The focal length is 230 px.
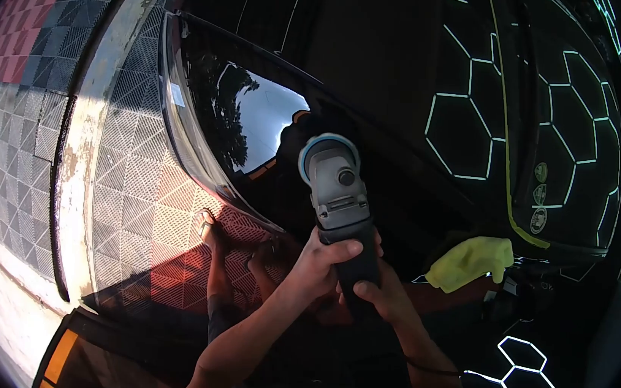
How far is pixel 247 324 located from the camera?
289mm

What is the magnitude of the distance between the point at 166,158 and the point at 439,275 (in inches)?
44.82

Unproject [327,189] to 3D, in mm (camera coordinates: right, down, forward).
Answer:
(18, -4, 253)

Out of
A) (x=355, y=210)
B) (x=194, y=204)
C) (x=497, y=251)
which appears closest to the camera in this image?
(x=355, y=210)

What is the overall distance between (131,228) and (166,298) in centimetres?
44.0

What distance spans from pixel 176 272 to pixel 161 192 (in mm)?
435

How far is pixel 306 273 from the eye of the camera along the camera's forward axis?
0.28m

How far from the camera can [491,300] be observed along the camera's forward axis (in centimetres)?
233.0

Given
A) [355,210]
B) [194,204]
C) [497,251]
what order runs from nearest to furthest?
1. [355,210]
2. [497,251]
3. [194,204]

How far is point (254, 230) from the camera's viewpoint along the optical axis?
3.632ft

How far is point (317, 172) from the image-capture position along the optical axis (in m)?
0.25

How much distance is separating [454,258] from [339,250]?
0.32m

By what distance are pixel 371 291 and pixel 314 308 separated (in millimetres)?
535

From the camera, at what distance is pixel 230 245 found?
43.67 inches

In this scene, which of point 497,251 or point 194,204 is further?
point 194,204

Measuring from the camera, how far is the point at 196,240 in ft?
3.44

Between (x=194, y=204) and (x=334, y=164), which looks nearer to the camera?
(x=334, y=164)

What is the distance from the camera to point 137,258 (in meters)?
0.97

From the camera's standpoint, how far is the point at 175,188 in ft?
3.21

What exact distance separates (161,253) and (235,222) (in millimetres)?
453

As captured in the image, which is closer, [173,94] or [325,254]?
[325,254]

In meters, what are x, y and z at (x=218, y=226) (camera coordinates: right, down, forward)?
(-0.441, 0.157, 1.050)

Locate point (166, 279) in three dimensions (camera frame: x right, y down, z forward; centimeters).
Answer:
(-79.1, 47.6, 104.4)
